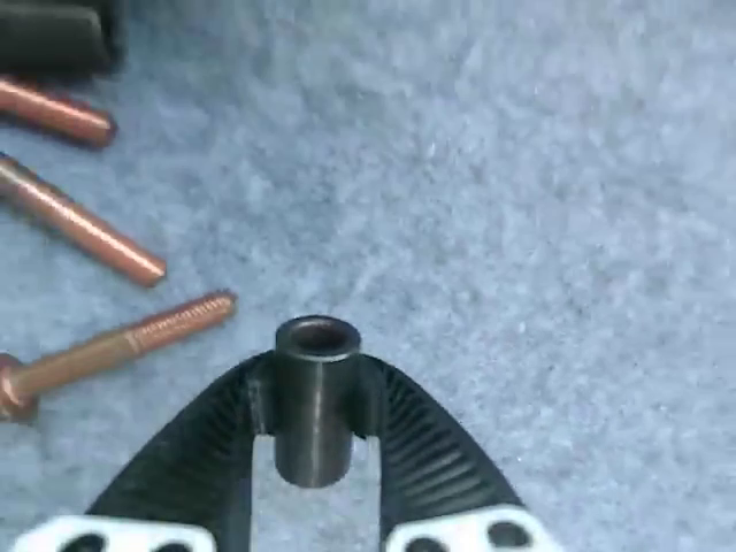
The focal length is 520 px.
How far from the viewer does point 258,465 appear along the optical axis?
162 millimetres

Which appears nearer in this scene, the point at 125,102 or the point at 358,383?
the point at 358,383

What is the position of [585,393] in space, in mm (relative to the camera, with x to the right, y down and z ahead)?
(69, 39, 172)

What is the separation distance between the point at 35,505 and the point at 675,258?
0.711 ft

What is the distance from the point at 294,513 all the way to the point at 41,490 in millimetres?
79

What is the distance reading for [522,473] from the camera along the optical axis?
0.17 metres

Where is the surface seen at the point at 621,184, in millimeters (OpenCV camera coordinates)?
(75, -28, 159)

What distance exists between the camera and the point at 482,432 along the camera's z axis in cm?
17.0

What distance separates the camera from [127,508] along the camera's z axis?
79 mm

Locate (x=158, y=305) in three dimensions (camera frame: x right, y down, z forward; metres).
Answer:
(-0.065, 0.009, 0.155)

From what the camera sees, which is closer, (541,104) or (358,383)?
(358,383)

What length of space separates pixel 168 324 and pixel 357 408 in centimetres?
6.6

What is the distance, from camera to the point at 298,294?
0.517 ft

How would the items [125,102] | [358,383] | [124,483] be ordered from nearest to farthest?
[124,483], [358,383], [125,102]

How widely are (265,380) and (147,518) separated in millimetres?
41

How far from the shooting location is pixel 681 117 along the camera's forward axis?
0.512ft

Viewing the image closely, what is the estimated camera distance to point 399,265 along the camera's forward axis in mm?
159

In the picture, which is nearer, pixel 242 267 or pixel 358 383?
pixel 358 383

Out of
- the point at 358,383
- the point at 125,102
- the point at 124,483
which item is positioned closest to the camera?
the point at 124,483

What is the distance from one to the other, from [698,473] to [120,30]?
0.753ft

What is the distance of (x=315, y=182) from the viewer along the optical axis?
0.500 ft

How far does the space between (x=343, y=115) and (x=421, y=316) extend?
0.212 feet

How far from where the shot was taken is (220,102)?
14.6cm
